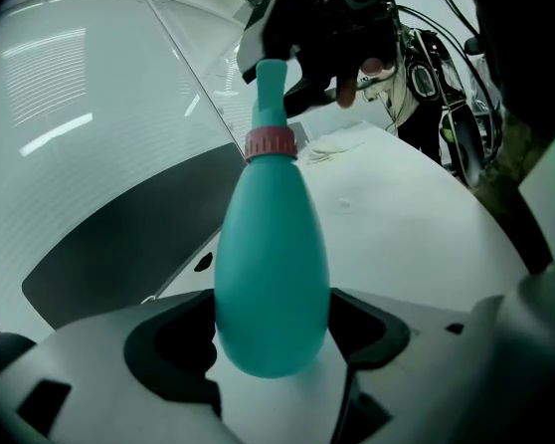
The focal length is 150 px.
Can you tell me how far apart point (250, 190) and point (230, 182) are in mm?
524

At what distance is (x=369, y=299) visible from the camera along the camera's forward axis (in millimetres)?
59

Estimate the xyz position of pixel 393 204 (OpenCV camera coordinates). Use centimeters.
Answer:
(17.7, -2.5, 19.7)

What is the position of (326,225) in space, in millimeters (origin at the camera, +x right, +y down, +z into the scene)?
(81, 6, 243)

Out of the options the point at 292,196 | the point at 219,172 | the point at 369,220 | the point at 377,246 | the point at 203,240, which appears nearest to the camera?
the point at 292,196

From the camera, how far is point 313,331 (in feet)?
0.215

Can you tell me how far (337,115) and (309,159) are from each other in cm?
94.2

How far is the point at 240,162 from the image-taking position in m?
0.602

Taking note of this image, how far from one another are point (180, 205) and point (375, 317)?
1.527 ft

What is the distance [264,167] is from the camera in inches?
2.66

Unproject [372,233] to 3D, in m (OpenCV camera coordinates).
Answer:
(0.125, 0.016, 0.180)

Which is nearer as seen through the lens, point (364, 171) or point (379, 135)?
point (364, 171)

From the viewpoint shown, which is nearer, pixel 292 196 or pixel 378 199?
pixel 292 196

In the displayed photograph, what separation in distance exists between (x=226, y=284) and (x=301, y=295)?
34mm

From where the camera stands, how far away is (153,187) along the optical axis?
12.66 inches

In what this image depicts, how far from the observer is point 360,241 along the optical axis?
18.1cm

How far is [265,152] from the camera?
68 millimetres

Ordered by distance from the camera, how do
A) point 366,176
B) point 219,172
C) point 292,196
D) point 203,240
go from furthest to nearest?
point 219,172 > point 203,240 > point 366,176 > point 292,196

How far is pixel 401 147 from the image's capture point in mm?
334

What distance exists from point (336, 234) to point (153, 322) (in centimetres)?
22.0

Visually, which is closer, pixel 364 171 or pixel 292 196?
pixel 292 196

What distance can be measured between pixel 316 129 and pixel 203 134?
1.141 meters

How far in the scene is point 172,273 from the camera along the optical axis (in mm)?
340
